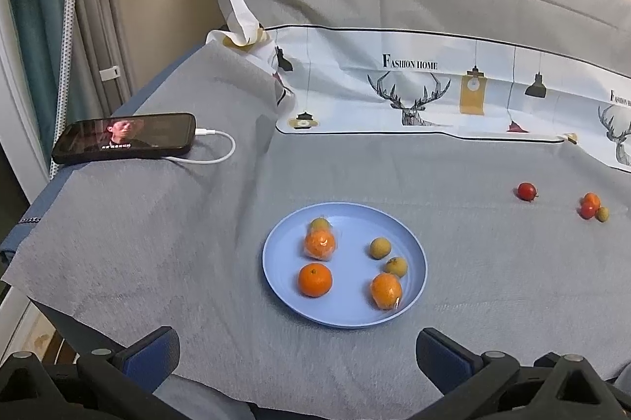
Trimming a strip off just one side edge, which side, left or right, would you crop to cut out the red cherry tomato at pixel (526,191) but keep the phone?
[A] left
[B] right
[B] right
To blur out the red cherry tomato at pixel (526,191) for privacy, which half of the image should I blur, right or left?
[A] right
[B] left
[A] right
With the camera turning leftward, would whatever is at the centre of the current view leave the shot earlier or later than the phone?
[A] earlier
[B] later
[A] earlier
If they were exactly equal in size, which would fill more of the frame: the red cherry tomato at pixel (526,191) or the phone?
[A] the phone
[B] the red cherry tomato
[A] the phone
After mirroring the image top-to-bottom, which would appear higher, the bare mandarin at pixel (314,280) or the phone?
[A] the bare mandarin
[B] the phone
[A] the bare mandarin
